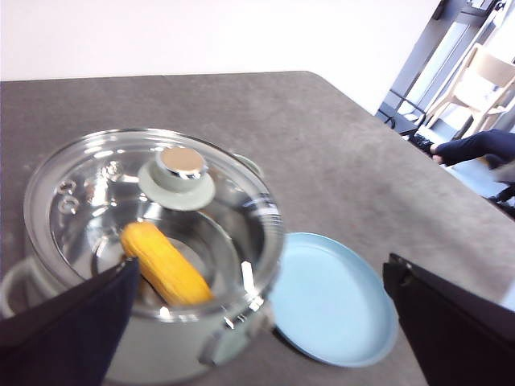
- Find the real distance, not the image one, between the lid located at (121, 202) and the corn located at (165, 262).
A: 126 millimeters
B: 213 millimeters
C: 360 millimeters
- A: 126 millimeters
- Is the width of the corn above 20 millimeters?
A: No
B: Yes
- B: Yes
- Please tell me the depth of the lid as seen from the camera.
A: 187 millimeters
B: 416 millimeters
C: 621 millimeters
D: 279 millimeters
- B: 416 millimeters
